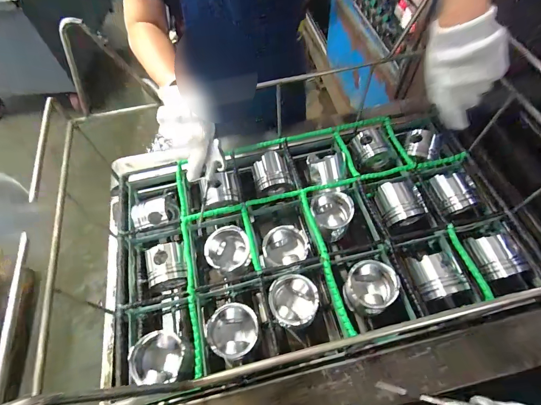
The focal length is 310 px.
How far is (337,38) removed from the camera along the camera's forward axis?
4.751 feet

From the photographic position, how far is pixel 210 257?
63.2 centimetres

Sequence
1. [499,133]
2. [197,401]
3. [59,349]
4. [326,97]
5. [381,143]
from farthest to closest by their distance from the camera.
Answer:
1. [326,97]
2. [59,349]
3. [381,143]
4. [499,133]
5. [197,401]

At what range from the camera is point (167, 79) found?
0.55 meters

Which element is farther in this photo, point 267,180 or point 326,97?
point 326,97

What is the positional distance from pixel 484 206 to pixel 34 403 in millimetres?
839

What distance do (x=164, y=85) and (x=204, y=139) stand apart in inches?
4.63

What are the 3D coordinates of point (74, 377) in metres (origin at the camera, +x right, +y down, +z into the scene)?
(-0.757, 0.677, 1.183)

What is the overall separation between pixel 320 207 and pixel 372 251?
15.0 cm

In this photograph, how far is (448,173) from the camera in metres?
0.71

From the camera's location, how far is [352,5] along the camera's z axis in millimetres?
1241

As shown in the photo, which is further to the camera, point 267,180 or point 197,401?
point 267,180

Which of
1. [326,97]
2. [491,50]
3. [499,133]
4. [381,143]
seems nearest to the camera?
[491,50]

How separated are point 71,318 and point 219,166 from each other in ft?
3.94

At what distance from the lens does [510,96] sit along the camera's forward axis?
58.2cm

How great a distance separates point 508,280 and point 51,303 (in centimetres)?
158.0

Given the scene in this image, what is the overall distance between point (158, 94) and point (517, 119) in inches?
26.27

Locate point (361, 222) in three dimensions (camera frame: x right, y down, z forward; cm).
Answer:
(20.8, 4.6, 70.4)

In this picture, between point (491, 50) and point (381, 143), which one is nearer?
point (491, 50)

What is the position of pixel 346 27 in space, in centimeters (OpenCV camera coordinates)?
(33.1, -76.7, 134.0)

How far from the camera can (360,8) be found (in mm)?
1179

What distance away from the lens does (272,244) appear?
65.9 centimetres

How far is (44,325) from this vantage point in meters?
1.24
